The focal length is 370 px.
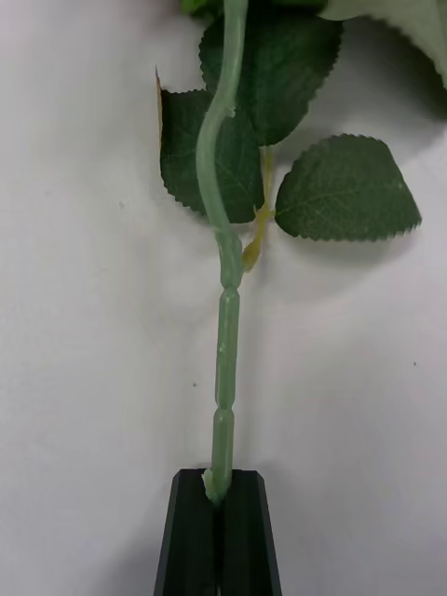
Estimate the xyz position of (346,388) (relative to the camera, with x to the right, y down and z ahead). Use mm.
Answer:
(41, 30, 119)

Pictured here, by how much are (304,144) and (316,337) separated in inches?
2.66

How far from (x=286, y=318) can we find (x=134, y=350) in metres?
0.049

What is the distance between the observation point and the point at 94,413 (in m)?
0.107

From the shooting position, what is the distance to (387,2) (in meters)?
0.105

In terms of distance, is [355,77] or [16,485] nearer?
[16,485]

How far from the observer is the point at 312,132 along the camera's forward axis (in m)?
0.129

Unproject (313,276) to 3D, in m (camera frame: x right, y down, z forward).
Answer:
(0.031, -0.007, 0.122)

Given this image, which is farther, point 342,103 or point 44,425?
point 342,103

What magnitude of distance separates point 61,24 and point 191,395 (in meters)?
0.130

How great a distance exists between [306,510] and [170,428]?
0.162 feet

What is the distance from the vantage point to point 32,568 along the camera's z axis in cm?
10.0

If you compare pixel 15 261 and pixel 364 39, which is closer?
pixel 15 261

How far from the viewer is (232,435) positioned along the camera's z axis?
0.111 meters

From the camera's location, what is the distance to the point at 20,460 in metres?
0.103

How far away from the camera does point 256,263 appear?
0.120 meters

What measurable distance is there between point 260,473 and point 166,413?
0.034 meters

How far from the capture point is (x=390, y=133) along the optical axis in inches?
5.26

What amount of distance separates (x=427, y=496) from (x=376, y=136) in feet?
0.411

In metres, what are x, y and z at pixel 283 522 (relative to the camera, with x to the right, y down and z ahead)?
(0.019, 0.069, 0.110)

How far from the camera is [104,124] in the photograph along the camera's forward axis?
119 millimetres
